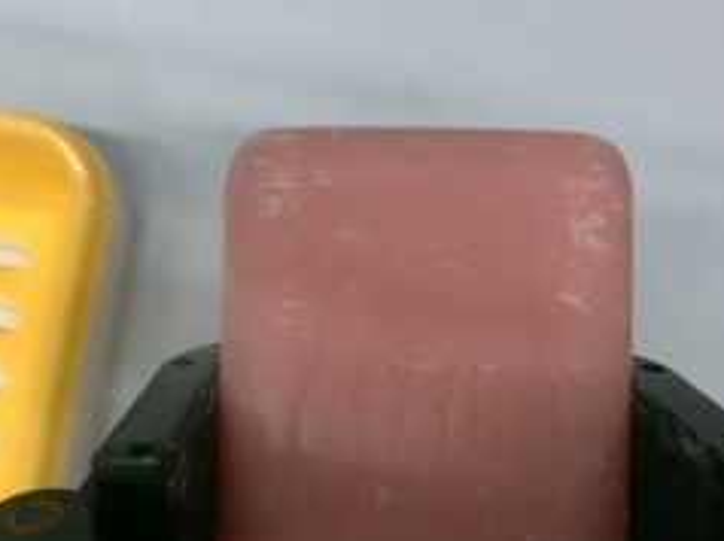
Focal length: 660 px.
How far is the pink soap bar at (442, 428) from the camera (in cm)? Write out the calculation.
True span: about 4.5 cm
Opposite edges: (219, 424), (626, 433)
Span in the image = sqrt((626 - 219)^2 + (433 - 424)^2) = 407 px
Distance = focal length * true span / span in the image = 660 * 4.5 / 407 = 7.3 cm
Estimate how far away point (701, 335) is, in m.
0.20
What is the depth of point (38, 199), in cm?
18.0
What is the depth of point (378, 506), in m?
0.07
